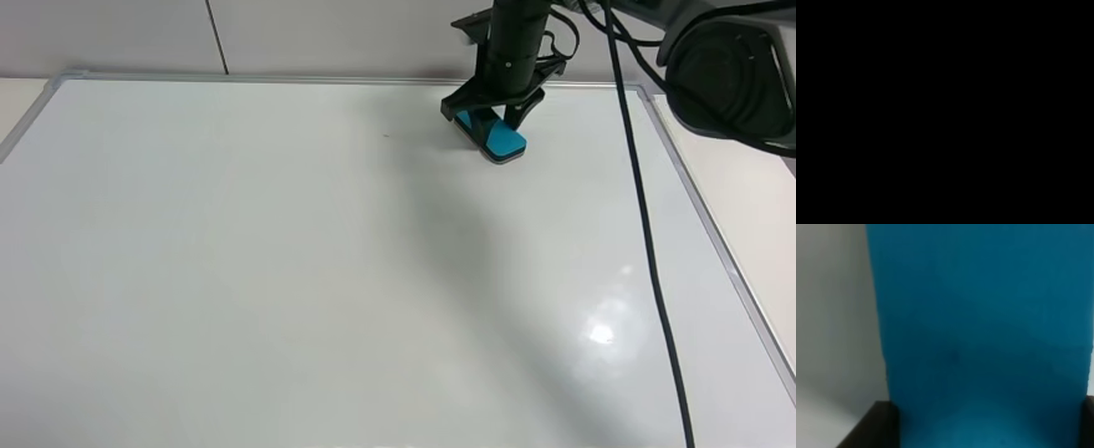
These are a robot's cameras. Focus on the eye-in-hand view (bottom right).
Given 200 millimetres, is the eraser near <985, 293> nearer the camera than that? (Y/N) Y
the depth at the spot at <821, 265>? 119 millimetres
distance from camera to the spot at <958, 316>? 110 millimetres
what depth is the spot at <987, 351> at 112 millimetres
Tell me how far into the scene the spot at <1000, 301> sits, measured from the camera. 109 millimetres
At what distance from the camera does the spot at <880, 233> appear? 105 millimetres
